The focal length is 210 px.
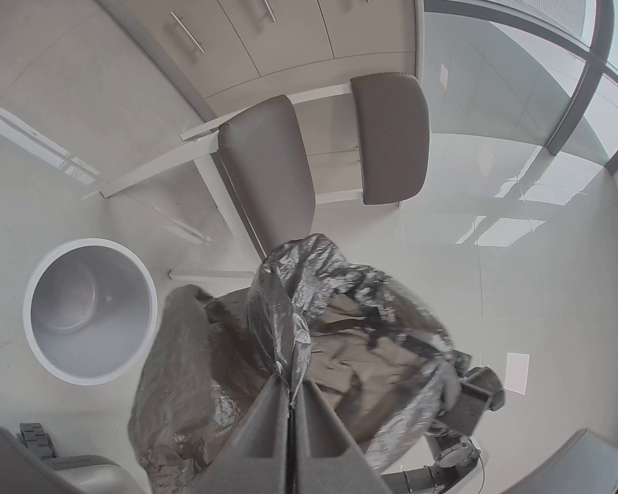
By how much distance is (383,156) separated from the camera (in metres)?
0.581

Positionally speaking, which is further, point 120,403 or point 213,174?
point 120,403

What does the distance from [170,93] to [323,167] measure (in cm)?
68.1

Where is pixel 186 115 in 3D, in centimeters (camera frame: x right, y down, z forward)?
(-44.7, -51.2, 65.3)

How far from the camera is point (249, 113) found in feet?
1.011

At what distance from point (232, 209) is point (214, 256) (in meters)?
0.545

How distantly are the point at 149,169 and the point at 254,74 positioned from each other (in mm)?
450

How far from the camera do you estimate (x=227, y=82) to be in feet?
1.811

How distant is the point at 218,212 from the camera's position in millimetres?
858

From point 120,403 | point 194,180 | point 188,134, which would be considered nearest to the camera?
point 120,403

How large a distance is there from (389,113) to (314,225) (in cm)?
77.0

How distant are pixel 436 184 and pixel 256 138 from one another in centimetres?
116.2

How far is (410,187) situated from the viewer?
635 millimetres

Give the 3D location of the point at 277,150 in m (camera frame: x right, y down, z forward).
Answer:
(-0.058, -0.187, 0.390)

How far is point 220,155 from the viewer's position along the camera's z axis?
27.3cm

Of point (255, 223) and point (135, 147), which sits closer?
point (255, 223)

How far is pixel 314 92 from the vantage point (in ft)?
1.633

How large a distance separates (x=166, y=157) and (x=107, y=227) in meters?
0.311

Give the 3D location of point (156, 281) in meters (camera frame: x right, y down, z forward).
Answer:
(-0.479, 0.102, 0.563)

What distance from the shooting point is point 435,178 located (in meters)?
1.126

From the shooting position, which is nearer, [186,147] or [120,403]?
[186,147]

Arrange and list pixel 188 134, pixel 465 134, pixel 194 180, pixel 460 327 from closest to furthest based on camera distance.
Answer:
pixel 188 134
pixel 194 180
pixel 460 327
pixel 465 134

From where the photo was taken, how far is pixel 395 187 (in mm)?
643
